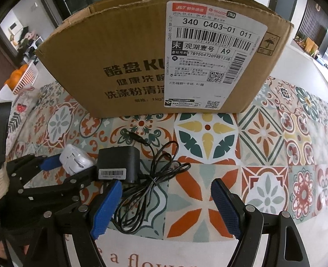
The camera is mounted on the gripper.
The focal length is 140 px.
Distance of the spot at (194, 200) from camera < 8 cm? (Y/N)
N.
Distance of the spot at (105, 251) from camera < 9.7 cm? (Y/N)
N.
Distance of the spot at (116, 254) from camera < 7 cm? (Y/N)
N.
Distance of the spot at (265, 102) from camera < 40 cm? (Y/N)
Y.
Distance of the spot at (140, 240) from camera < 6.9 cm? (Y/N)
N.
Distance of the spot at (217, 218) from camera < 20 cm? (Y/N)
Y.
